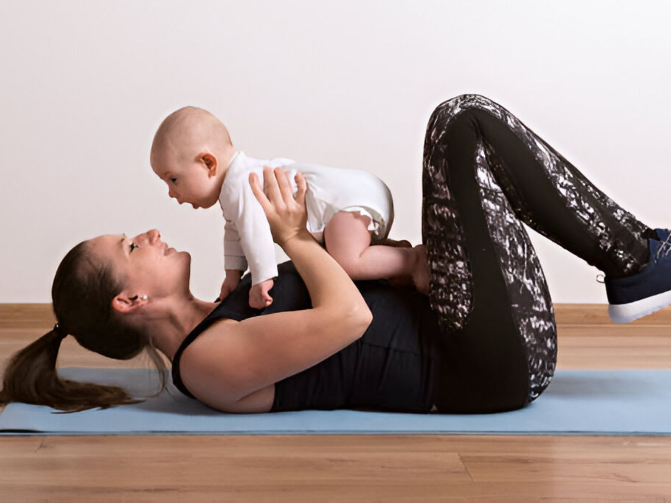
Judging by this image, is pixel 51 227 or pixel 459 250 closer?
pixel 459 250

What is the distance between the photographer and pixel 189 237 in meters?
4.10

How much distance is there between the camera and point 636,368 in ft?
10.1

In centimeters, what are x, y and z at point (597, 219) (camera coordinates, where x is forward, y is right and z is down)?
(222, 62, -8)

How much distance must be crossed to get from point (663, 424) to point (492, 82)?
2.12 meters

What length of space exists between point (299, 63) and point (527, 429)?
2.24 m

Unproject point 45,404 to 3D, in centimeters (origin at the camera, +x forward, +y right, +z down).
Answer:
(249, -77, 41)

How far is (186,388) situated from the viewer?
235 centimetres

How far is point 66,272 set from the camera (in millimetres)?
2314

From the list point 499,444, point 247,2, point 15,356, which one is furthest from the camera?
point 247,2

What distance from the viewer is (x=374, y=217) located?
2399 mm

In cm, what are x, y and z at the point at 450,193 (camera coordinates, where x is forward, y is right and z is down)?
(224, 28, -14)

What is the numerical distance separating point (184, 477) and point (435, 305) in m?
0.74

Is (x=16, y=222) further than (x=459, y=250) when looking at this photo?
Yes

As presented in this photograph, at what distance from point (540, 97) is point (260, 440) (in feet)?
7.99

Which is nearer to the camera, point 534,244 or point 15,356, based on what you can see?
point 15,356

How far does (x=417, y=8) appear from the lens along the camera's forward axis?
3988 mm

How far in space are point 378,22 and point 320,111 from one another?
1.48 feet

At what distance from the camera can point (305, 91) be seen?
4.01m

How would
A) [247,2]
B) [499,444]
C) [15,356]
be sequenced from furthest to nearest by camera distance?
1. [247,2]
2. [15,356]
3. [499,444]

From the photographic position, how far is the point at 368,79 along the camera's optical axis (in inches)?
158

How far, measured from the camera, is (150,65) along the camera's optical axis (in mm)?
4001

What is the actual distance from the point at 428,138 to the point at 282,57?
1.83 metres
